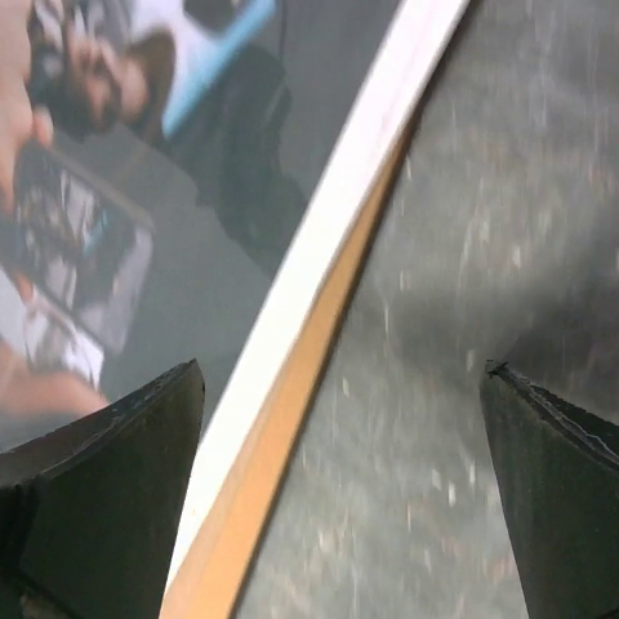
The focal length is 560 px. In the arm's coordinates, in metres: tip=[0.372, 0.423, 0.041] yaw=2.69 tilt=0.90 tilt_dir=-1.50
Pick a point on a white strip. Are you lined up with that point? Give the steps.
White strip: pixel (267, 342)
Spot straight below the gripper: (389, 355)
Gap right in the image ≈ -0.047 m
Gap up in the image ≈ -0.001 m
Image right, in the arm's axes = (cos(yaw), sin(yaw)) = (cos(2.69), sin(2.69)) = (-0.900, 0.436)
Image up, in the arm's axes = (-sin(yaw), cos(yaw)) = (-0.436, -0.900)
Move = gap right × image right + gap up × image up = -0.047 × (-0.900, 0.436) + (-0.001) × (-0.436, -0.900) = (0.043, -0.020) m
New position = tip + move = (0.372, 0.423) + (0.043, -0.020) = (0.415, 0.403) m
Length of the move = √(0.043² + (-0.020)²) = 0.047 m
Lined up (within 0.02 m)? 0.047 ≥ 0.02, so no
